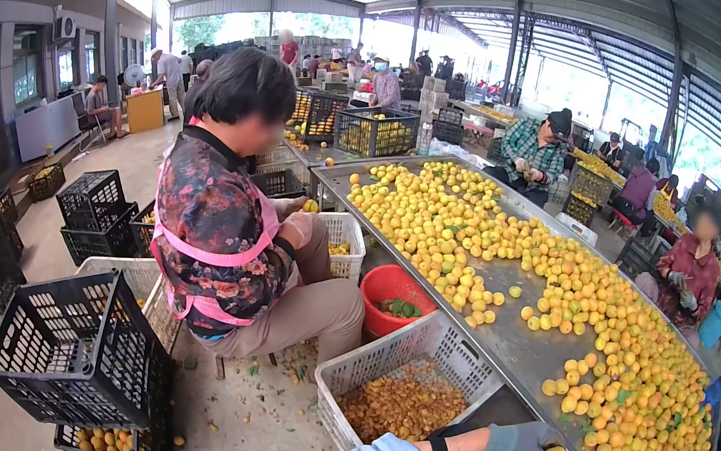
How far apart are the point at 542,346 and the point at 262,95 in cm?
99.4

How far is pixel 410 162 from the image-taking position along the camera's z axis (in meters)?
1.793

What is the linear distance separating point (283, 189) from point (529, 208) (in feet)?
4.920

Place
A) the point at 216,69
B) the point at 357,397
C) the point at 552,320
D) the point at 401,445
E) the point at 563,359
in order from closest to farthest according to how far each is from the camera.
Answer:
the point at 401,445 < the point at 216,69 < the point at 563,359 < the point at 552,320 < the point at 357,397

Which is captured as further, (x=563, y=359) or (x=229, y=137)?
(x=563, y=359)

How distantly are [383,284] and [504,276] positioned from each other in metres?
0.495

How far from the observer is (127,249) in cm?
133.8

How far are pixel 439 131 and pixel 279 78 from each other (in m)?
4.140

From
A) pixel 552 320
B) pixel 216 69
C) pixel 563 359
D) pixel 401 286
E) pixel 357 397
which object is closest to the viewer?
pixel 216 69

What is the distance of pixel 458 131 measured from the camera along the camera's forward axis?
13.102 feet

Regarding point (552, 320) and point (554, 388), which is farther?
point (552, 320)

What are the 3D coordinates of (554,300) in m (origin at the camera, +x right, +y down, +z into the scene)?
(0.680, 0.239, 0.863)

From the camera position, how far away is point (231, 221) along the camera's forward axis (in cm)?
52.4

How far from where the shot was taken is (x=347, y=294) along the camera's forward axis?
0.764 m

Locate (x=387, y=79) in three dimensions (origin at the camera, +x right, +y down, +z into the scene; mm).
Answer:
(324, -1704, 3209)

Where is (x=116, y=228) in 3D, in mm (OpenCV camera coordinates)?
(-1340, -25, 1254)

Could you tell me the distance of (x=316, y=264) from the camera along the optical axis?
1.076 metres

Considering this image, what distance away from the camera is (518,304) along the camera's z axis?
882 millimetres

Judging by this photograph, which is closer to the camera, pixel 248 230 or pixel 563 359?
pixel 248 230

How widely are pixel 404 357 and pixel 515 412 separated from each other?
1.739ft

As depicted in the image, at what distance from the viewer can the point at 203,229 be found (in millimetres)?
500

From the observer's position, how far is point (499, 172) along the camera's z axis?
2.037 m

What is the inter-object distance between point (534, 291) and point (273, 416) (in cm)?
103.2
